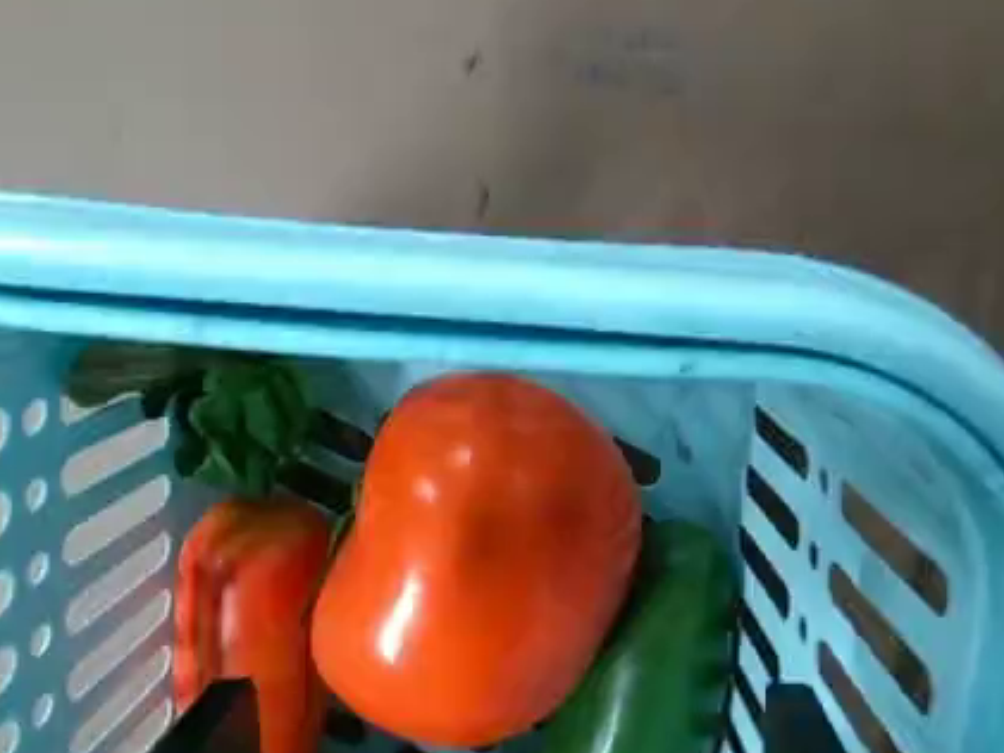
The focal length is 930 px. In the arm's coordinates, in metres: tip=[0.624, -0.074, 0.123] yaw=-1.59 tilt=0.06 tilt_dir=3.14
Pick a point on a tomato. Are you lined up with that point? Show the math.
Tomato: pixel (482, 570)
Going straight down, the gripper lands at: (528, 595)
Error right in the picture ≈ -0.010 m
Error up in the picture ≈ 0.007 m
Picture right, in the arm's axes = (cos(yaw), sin(yaw)) = (cos(-1.59), sin(-1.59)) = (-0.019, -1.000)
Picture up, in the arm's axes = (-sin(yaw), cos(yaw)) = (1.000, -0.019)
Move = error right × picture right + error up × picture up = -0.010 × (-0.019, -1.000) + 0.007 × (1.000, -0.019) = (0.007, 0.010) m
Target = tip + move = (0.624, -0.074) + (0.007, 0.010) = (0.631, -0.064) m
Distance to move = √(0.007² + 0.010²) = 0.012 m
Lined up (within 0.02 m)? 0.012 < 0.02, so yes
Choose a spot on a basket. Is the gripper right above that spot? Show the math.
Basket: pixel (916, 523)
Going straight down, the gripper lands at: (528, 595)
Error right in the picture ≈ 0.063 m
Error up in the picture ≈ 0.032 m
Picture right, in the arm's axes = (cos(yaw), sin(yaw)) = (cos(-1.59), sin(-1.59)) = (-0.019, -1.000)
Picture up, in the arm's axes = (-sin(yaw), cos(yaw)) = (1.000, -0.019)
Move = error right × picture right + error up × picture up = 0.063 × (-0.019, -1.000) + 0.032 × (1.000, -0.019) = (0.031, -0.064) m
Target = tip + move = (0.624, -0.074) + (0.031, -0.064) = (0.655, -0.138) m
Distance to move = √(0.031² + (-0.064)²) = 0.071 m
Lined up (within 0.02 m)? 0.071 ≥ 0.02, so no
